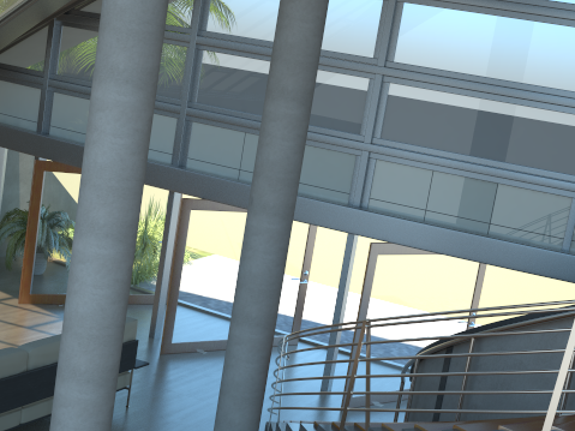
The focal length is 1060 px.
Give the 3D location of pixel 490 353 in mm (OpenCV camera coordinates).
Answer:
(1172, 797, 6075)

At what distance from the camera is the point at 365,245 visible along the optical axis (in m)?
24.7

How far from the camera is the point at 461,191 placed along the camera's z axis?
472 inches

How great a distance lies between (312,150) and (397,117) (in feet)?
3.71

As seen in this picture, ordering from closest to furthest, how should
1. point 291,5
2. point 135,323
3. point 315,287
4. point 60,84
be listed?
point 291,5 → point 135,323 → point 60,84 → point 315,287

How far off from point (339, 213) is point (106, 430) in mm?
6003

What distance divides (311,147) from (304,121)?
4211 millimetres

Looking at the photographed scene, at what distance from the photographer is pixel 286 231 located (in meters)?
8.63

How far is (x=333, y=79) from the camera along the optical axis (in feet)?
41.2

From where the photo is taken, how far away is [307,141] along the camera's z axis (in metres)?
12.7

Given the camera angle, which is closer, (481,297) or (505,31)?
(505,31)

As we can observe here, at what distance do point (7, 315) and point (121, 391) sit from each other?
9.95 ft

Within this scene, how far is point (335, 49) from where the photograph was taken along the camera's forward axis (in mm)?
12529

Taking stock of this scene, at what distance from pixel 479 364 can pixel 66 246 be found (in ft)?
26.6

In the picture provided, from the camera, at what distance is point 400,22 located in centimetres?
1215

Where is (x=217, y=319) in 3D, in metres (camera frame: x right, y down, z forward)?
(-0.90, 1.35, 13.71)

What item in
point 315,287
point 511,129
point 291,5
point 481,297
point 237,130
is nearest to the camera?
point 291,5

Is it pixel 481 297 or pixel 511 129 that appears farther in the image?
pixel 481 297

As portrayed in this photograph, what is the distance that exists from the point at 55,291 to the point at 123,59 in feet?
29.6

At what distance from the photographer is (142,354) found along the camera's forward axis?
13.1m

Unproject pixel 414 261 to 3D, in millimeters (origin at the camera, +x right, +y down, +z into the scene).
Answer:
(1499, 538, 12477)

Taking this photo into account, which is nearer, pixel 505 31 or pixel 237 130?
pixel 505 31

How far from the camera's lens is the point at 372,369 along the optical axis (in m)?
12.4
